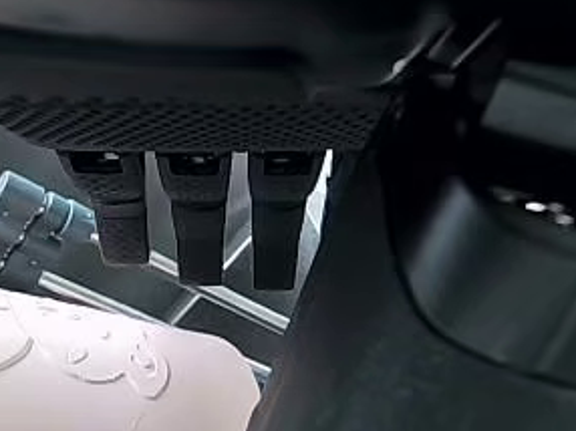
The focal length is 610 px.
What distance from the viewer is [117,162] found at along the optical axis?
131mm

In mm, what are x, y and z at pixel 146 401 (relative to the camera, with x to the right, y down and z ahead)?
(-39, 51, 161)

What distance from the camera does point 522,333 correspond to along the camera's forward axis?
0.058m

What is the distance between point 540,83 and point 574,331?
0.075 ft

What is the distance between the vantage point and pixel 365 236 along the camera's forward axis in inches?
2.59

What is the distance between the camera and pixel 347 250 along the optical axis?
0.068 meters

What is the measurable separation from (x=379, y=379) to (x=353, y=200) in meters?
0.020

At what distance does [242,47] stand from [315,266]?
2.9 cm

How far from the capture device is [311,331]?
0.235 feet

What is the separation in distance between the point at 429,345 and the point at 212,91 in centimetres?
3.5

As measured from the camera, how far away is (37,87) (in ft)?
0.209

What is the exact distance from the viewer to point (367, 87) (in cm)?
6.5

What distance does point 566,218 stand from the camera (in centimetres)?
5.7

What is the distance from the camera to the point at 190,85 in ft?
0.211

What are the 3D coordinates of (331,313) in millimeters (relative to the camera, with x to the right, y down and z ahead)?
(5, 11, 69)

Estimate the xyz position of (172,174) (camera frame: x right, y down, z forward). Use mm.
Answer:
(-27, -9, 138)

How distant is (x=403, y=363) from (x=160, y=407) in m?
0.117

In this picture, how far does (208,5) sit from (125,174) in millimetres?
89
